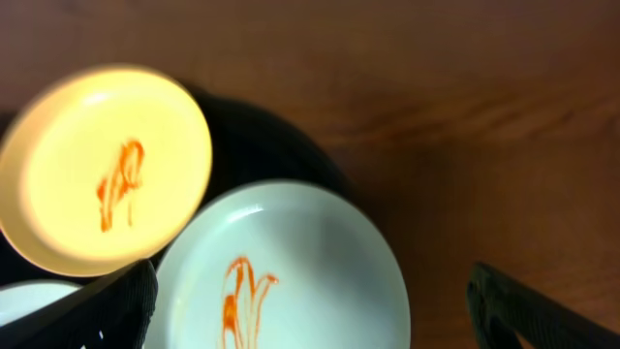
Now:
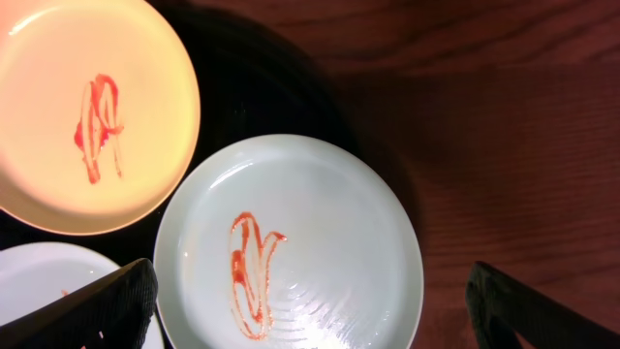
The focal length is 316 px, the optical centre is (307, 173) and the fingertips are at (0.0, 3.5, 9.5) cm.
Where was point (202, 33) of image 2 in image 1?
[220, 111]
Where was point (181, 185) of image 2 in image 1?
[185, 230]
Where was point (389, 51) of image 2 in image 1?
[369, 128]
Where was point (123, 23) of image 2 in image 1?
[158, 101]
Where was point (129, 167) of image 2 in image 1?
[139, 217]
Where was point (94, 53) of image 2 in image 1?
[130, 123]
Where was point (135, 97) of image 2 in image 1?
[157, 158]
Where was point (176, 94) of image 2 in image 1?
[192, 155]
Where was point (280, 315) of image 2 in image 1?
out of view
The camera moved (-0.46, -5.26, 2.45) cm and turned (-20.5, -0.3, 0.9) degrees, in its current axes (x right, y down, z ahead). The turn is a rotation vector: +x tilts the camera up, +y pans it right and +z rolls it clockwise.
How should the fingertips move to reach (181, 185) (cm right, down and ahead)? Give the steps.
Same point in image 1: (185, 230)
Lens distortion: small
Without the rotation = (185, 230) rotated by (20.5, 0.3, -0.9) degrees = (187, 118)
Parallax in y = 118 - 185 = -67 px
Pixels from centre = 118 - 173 = -55 px
Depth = (focal length × move down - pixels from centre × move ahead) / parallax = (316 × (-5.26) - (-55) × 2.45) / (-67) = (-1662.16 - (-134.75)) / (-67) = -1527.41 / (-67) = 22.8 cm
Right of the camera = (x - centre x) × depth / focal length = (181 - 307) × 22.8 / 316 = -9.1 cm
Down from the camera = (y - centre y) × depth / focal length = (185 - 173) × 22.8 / 316 = 0.9 cm
From the fingertips = (right, down, depth) - fingertips = (-9.1, 0.9, 22.8) - (0.0, 3.5, 9.5) = (-9.1, -2.6, 13.3) cm
Between the fingers? no
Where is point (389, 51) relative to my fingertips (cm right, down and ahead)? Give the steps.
Same point in image 1: (369, 128)
Lens distortion: small
Without the rotation = (369, 128) rotated by (20.5, 0.3, -0.9) degrees = (377, -1)
Parallax in y = -1 - 51 = -52 px
Pixels from centre = -1 - 173 = -174 px
Depth = (focal length × move down - pixels from centre × move ahead) / parallax = (316 × (-5.26) - (-174) × 2.45) / (-52) = (-1662.16 - (-426.3)) / (-52) = -1235.86 / (-52) = 23.8 cm
Right of the camera ≈ 6.3 cm
Down from the camera ≈ -9.2 cm
From the fingertips = (right, down, depth) - fingertips = (6.3, -9.2, 23.8) - (0.0, 3.5, 9.5) = (6.3, -12.7, 14.3) cm
Between the fingers? no
